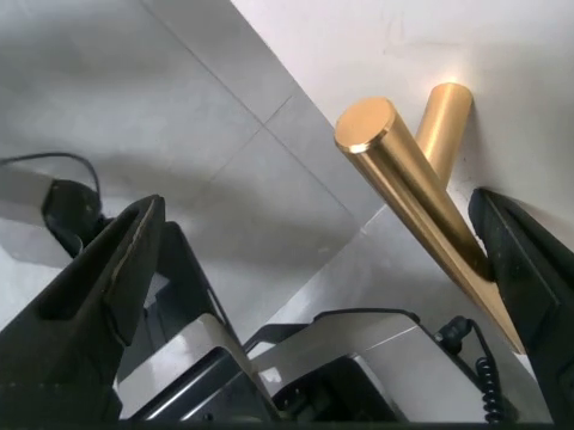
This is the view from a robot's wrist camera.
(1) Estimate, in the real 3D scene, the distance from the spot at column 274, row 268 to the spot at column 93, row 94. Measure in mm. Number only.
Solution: 520
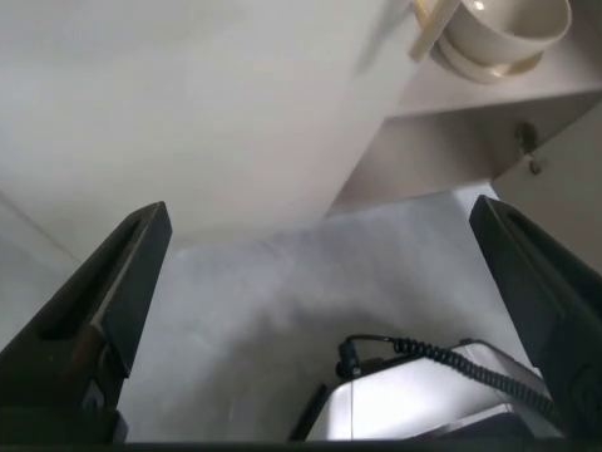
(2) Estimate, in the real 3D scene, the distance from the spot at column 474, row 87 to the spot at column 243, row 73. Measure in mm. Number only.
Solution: 348
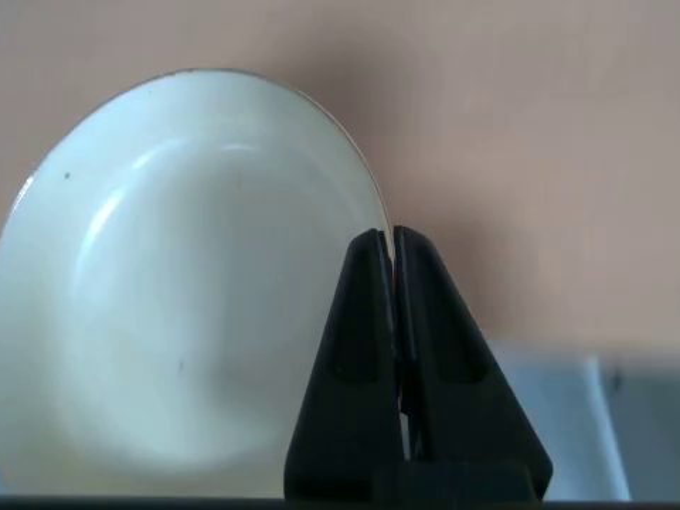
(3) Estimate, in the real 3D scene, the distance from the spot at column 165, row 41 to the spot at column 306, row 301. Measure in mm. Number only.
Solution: 186
